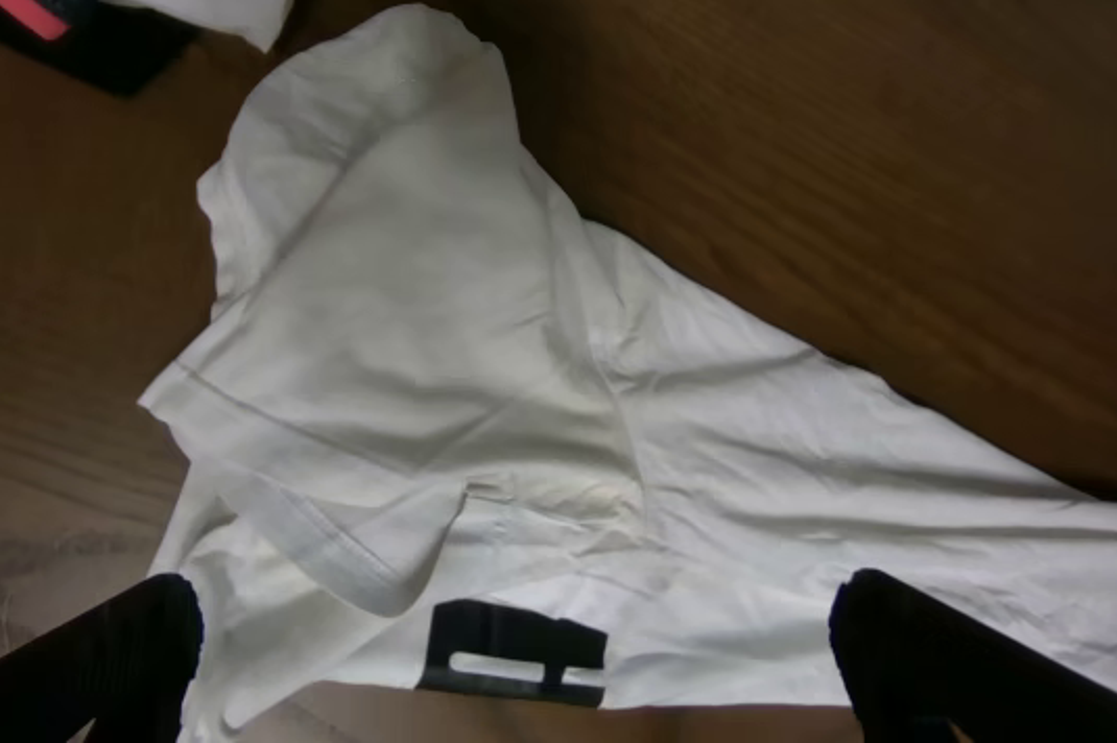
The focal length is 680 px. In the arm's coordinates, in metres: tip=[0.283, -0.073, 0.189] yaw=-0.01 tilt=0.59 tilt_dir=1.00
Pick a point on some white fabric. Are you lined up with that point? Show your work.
White fabric: at (487, 420)
Spot straight below the gripper: (361, 472)
Offset right in the picture: about 0.051 m
Offset up in the picture: about 0.020 m
Picture right, in the arm's axes = (cos(yaw), sin(yaw)) = (cos(-0.01), sin(-0.01)) = (1.000, -0.010)
Picture up, in the arm's axes = (-sin(yaw), cos(yaw)) = (0.010, 1.000)
Move = offset right * picture right + offset up * picture up = 0.051 * (1.000, -0.010) + 0.020 * (0.010, 1.000) = (0.051, 0.019) m
Target = tip + move = (0.283, -0.073) + (0.051, 0.019) = (0.334, -0.054) m
Distance to move = sqrt(0.051^2 + 0.019^2) = 0.054 m
Lined up (within 0.02 m)? 0.054 >= 0.02, so no
